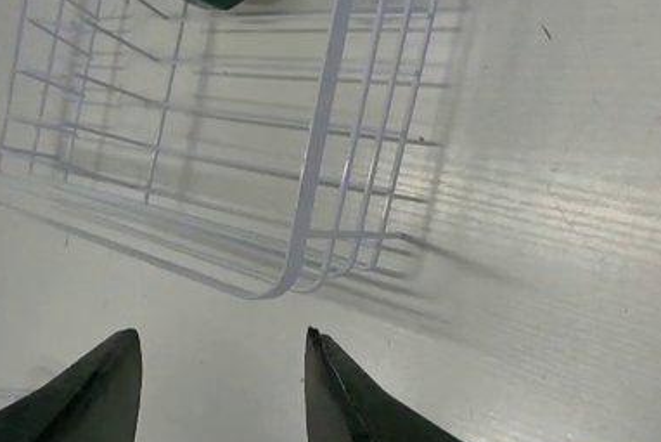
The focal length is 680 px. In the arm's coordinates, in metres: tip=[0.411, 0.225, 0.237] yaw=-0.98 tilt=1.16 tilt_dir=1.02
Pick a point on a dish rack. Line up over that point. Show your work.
Dish rack: pixel (243, 149)
Spot straight below the gripper: (574, 343)
Gap right in the image: about -0.203 m
Gap up in the image: about 0.129 m
Image right, in the arm's axes = (cos(yaw), sin(yaw)) = (cos(-0.98), sin(-0.98)) = (0.557, -0.830)
Image up, in the arm's axes = (-sin(yaw), cos(yaw)) = (0.830, 0.557)
Move = gap right * image right + gap up * image up = -0.203 * (0.557, -0.830) + 0.129 * (0.830, 0.557) = (-0.006, 0.240) m
Target = tip + move = (0.411, 0.225) + (-0.006, 0.240) = (0.405, 0.465) m
Length of the move = sqrt((-0.006)^2 + 0.240^2) = 0.240 m
Already lined up (within 0.02 m)? 0.240 >= 0.02, so no
